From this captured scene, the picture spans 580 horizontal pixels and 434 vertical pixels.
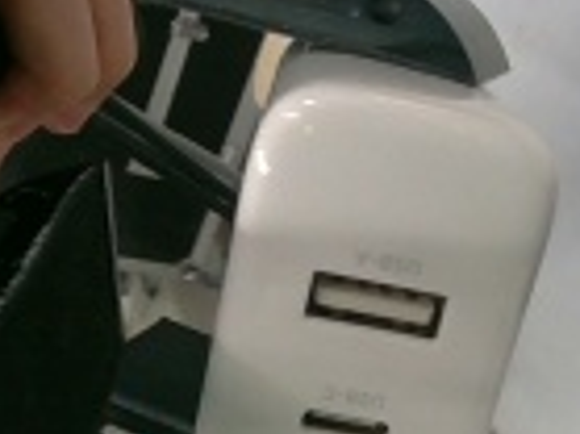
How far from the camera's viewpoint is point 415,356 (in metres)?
0.113

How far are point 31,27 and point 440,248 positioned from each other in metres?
0.094

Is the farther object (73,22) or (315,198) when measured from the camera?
(73,22)

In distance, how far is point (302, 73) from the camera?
11.3 cm

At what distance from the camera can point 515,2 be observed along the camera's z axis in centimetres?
35.9

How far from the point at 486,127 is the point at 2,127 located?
0.106 m

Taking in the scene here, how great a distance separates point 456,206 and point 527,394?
0.222 m

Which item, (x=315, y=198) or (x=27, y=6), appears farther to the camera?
(x=27, y=6)

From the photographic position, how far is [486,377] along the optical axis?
0.113 m

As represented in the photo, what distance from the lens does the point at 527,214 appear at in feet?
0.353

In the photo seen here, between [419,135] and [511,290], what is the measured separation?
22 millimetres

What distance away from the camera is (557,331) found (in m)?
0.304

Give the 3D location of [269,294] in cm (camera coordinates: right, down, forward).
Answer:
(-0.3, 1.0, 11.2)

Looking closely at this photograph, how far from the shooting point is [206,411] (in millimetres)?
117

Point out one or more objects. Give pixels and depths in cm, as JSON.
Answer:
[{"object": "charger", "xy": [385, 310], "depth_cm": 11.2}]

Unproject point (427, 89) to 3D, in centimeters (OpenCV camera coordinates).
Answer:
(1.7, -1.5, 11.0)

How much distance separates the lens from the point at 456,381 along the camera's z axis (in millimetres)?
113
